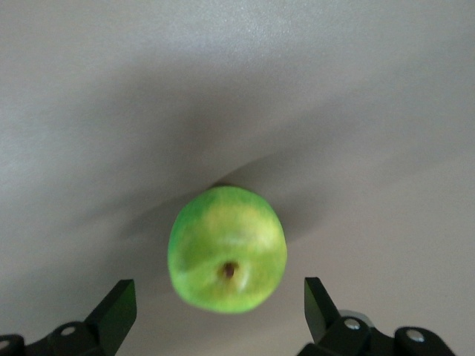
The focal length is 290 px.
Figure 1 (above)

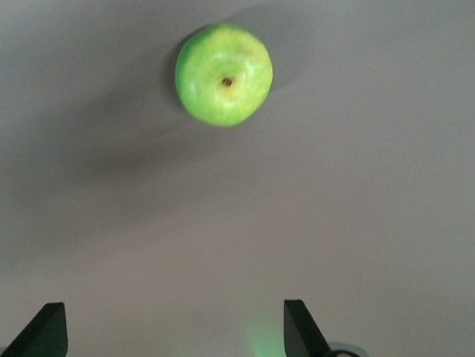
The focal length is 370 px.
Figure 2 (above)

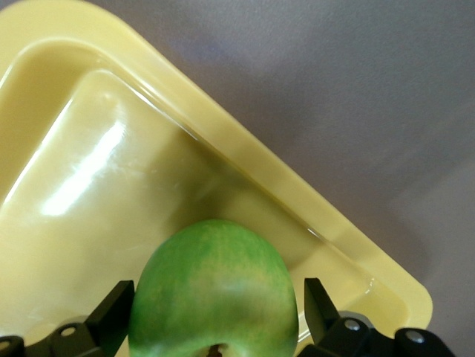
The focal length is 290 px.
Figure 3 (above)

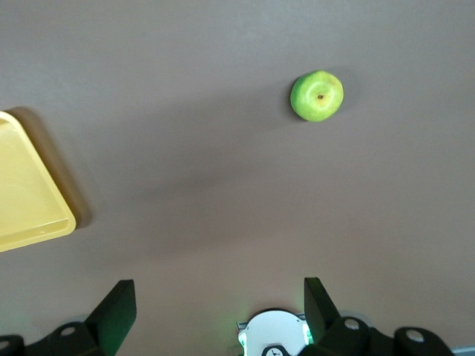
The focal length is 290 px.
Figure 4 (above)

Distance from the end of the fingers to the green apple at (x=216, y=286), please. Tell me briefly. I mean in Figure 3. Around 5.4 centimeters, I'd say.
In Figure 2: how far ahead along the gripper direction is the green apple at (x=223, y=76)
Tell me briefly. 13.5 centimeters ahead.
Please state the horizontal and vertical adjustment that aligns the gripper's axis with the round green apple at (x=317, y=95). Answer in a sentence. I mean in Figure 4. 13.3 centimeters to the right and 15.4 centimeters up should do it.
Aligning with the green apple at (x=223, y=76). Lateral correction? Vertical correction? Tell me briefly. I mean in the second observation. About 3.0 centimeters to the right and 11.9 centimeters up.
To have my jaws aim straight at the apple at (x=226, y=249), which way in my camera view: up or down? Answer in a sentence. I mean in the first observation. Nudge it up.
